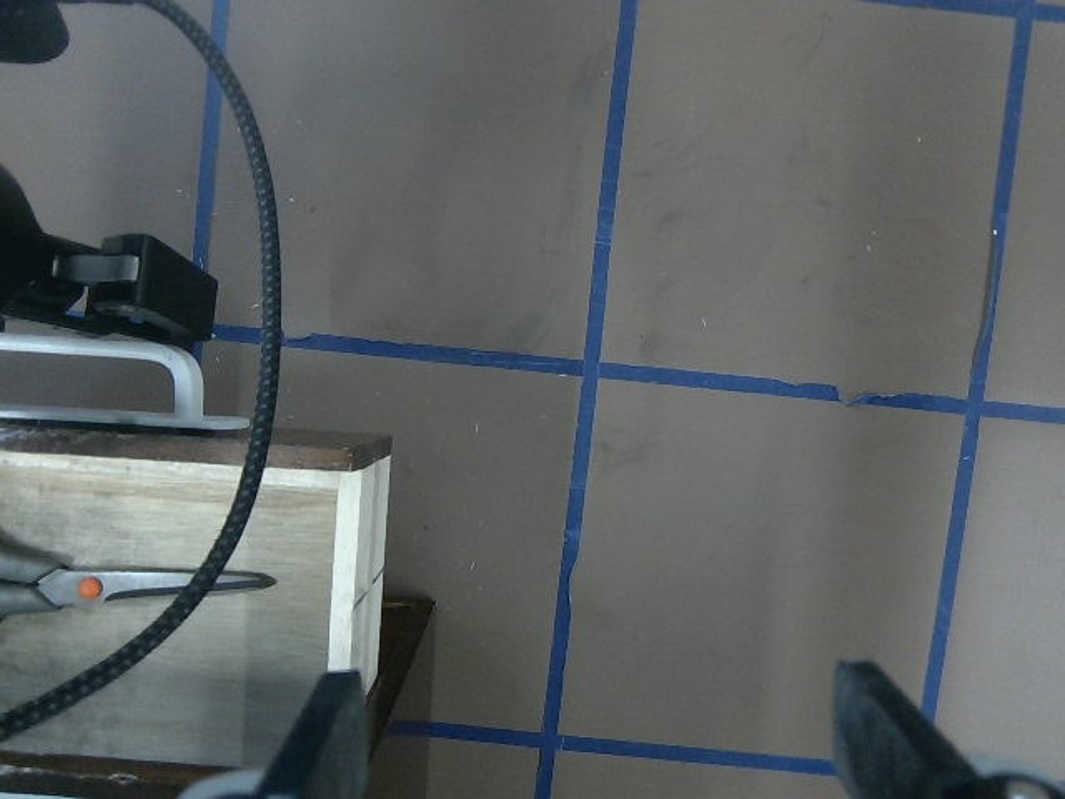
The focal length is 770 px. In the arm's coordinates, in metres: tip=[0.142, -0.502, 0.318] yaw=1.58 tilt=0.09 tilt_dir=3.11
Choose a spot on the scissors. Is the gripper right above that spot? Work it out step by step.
Scissors: at (39, 583)
Where the gripper would land: (559, 488)
Offset right in the picture ≈ -0.233 m
Offset up in the picture ≈ -0.018 m
Picture right, in the arm's axes = (cos(yaw), sin(yaw)) = (cos(1.58), sin(1.58)) = (-0.009, 1.000)
Picture up, in the arm's axes = (-sin(yaw), cos(yaw)) = (-1.000, -0.009)
Move = offset right * picture right + offset up * picture up = -0.233 * (-0.009, 1.000) + (-0.018) * (-1.000, -0.009) = (0.020, -0.233) m
Goal = tip + move = (0.142, -0.502) + (0.020, -0.233) = (0.162, -0.735) m
Distance to move = sqrt(0.020^2 + (-0.233)^2) = 0.234 m
Lined up (within 0.02 m)? 0.234 >= 0.02, so no
